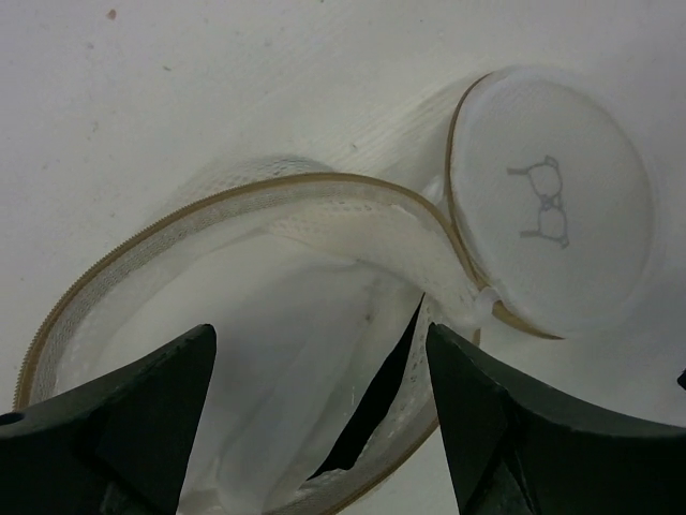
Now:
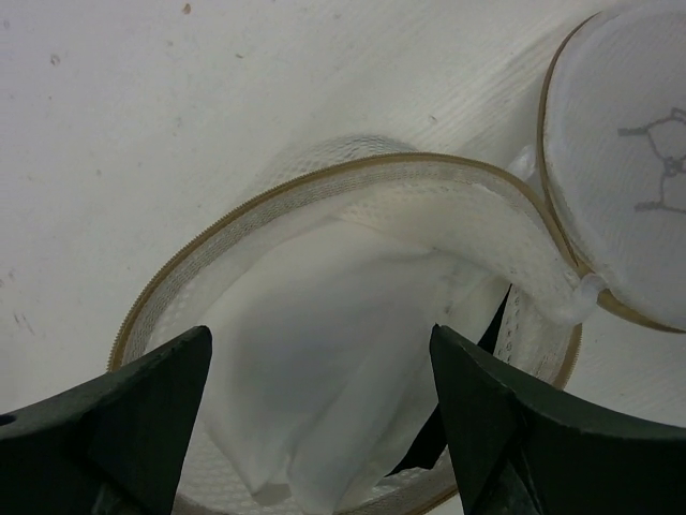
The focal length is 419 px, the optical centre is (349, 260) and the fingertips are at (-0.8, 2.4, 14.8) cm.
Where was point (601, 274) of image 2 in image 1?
[495, 287]
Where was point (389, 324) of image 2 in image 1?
[316, 330]
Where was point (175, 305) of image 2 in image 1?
[97, 310]
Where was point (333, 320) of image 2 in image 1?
[263, 326]
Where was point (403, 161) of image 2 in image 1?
[332, 180]
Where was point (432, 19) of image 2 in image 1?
[356, 59]
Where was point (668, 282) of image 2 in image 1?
[545, 296]
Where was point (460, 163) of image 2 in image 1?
[382, 186]
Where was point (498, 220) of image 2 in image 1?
[414, 237]
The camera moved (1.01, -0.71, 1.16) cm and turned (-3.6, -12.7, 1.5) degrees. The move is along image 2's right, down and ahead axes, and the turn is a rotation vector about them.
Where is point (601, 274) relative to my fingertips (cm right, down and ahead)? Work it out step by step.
In image 1: (495, 287)
Lens distortion: small
Corrected for the turn = (495, 287) rotated by (3.6, 12.7, -1.5) degrees = (610, 257)
Disparity in y = 257 - 274 = -17 px
Pixels from centre = 257 - 260 = -3 px
Depth = (focal length * move down - pixels from centre * move ahead) / disparity = (419 * (-0.71) - (-3) * 1.16) / (-17) = (-297.49 - (-3.48)) / (-17) = -294.01 / (-17) = 17.3 cm
Right of the camera = (x - centre x) * depth / focal length = (601 - 349) * 17.3 / 419 = 10.4 cm
Down from the camera = (y - centre y) * depth / focal length = (274 - 260) * 17.3 / 419 = 0.6 cm
Offset = (right, down, depth) - fingertips = (10.4, 0.6, 17.3) - (-0.8, 2.4, 14.8) = (11.2, -1.8, 2.5) cm
Between the fingers? no
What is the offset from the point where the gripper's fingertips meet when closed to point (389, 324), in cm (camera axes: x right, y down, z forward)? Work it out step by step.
In image 1: (316, 330)
Lens distortion: small
Corrected for the turn = (316, 330) rotated by (3.6, 12.7, -1.5) degrees = (411, 303)
Disparity in x = 411 - 389 = 22 px
Pixels from centre = 411 - 349 = 62 px
Depth = (focal length * move right - pixels from centre * move ahead) / disparity = (419 * 1.01 - 62 * 1.16) / 22 = (423.19 - 71.92) / 22 = 351.27 / 22 = 16.0 cm
Right of the camera = (x - centre x) * depth / focal length = (389 - 349) * 16.0 / 419 = 1.5 cm
Down from the camera = (y - centre y) * depth / focal length = (324 - 260) * 16.0 / 419 = 2.4 cm
Offset = (right, down, depth) - fingertips = (1.5, 2.4, 16.0) - (-0.8, 2.4, 14.8) = (2.3, 0.0, 1.2) cm
Between the fingers? maybe
